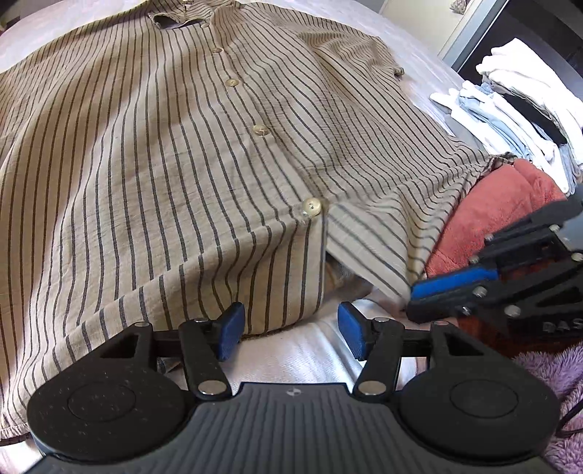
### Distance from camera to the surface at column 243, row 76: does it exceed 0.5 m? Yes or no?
No.

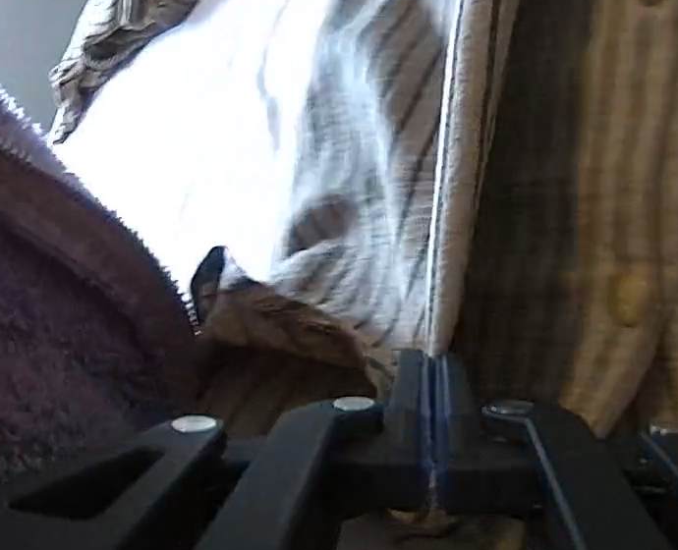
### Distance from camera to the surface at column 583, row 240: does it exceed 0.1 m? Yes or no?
Yes.

